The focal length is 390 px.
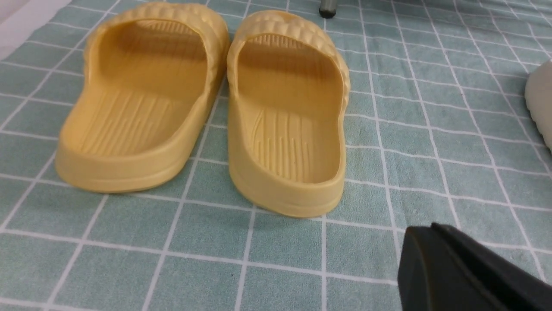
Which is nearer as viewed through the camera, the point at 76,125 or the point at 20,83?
the point at 76,125

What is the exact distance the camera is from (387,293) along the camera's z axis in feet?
0.75

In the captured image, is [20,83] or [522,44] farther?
[522,44]

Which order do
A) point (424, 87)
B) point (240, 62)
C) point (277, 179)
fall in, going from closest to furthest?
1. point (277, 179)
2. point (240, 62)
3. point (424, 87)

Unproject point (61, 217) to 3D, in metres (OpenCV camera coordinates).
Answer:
(-0.132, 0.035, 0.239)

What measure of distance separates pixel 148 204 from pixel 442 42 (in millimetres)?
399

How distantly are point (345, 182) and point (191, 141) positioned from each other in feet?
0.38

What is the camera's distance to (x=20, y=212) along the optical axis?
9.34 inches

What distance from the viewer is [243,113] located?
11.56 inches

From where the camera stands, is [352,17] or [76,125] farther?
[352,17]

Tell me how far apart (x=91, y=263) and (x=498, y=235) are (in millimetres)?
263

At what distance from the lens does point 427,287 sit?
0.09 metres

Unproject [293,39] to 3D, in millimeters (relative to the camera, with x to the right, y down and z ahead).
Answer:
(11, -91, 293)

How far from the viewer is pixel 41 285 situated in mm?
208

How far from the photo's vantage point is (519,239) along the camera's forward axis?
0.27m

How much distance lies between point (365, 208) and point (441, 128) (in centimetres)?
13.0

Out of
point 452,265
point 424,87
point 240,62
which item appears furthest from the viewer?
point 424,87

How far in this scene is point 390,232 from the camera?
0.26 m

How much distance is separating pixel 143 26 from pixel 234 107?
0.460 feet

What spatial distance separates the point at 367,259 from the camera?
244 millimetres

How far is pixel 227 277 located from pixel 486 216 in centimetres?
19.0

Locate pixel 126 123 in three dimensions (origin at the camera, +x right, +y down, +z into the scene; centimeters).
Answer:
(-10.9, -2.6, 27.9)

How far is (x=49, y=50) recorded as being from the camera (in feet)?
1.19
